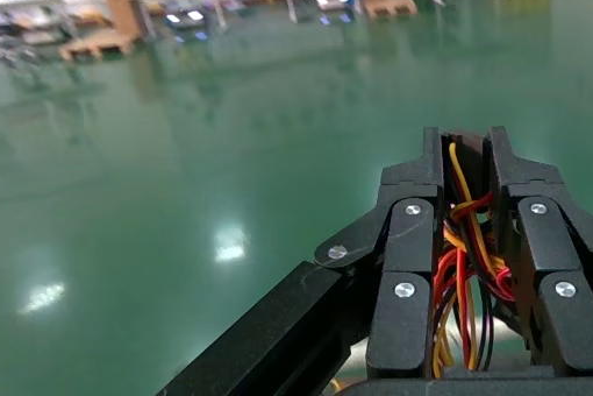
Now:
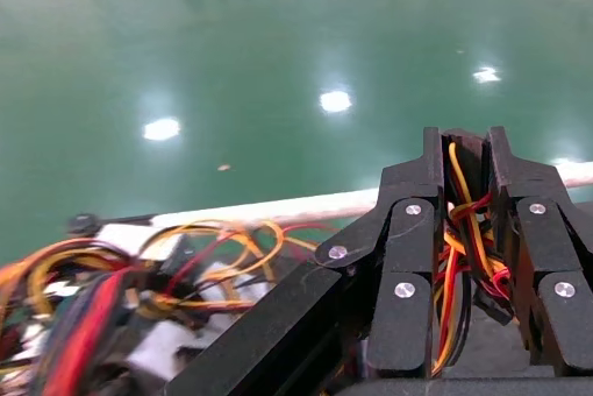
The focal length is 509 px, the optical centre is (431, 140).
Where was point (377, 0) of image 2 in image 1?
[423, 116]
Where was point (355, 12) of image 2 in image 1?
[403, 129]
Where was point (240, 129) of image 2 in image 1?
[301, 250]
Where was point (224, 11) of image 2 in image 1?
[286, 137]
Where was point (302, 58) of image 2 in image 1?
[356, 177]
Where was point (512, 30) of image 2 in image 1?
[553, 134]
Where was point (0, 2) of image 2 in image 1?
[98, 145]
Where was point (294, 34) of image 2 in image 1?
[348, 154]
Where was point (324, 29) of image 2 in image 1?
[376, 147]
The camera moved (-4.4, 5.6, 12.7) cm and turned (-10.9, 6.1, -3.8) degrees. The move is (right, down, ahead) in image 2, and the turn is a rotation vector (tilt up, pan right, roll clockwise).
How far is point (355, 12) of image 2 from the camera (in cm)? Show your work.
Match in image 1: (403, 129)
Lens distortion: small
Without the rotation = (403, 129) rotated by (10.9, -6.1, 3.8) degrees = (351, 26)
Parallax in y = 26 − 12 = 14 px
Pixels from centre = 26 − 140 = -114 px
Depth = (focal length × move down − pixels from centre × move ahead) ÷ parallax = (509 × 5.6 − (-114) × 12.7) ÷ 14 = (2850.4 − (-1447.8)) ÷ 14 = 4298.2 ÷ 14 = 307.0 cm
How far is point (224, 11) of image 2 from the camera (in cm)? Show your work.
Match in image 1: (286, 137)
Lens distortion: small
Without the rotation = (286, 137) rotated by (10.9, -6.1, 3.8) degrees = (225, 25)
Parallax in y = 25 − 11 = 14 px
Pixels from centre = 25 − 140 = -115 px
Depth = (focal length × move down − pixels from centre × move ahead) ÷ parallax = (509 × 5.6 − (-115) × 12.7) ÷ 14 = (2850.4 − (-1460.5)) ÷ 14 = 4310.9 ÷ 14 = 307.9 cm
